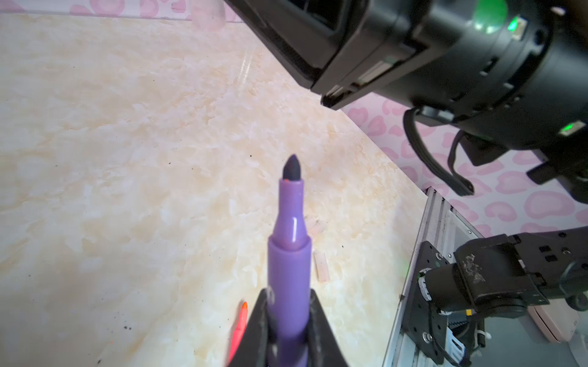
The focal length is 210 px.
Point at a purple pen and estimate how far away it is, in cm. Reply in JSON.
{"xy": [288, 243], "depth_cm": 6.5}
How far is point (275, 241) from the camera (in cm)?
6.6
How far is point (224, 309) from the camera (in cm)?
23.0
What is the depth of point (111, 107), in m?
0.296
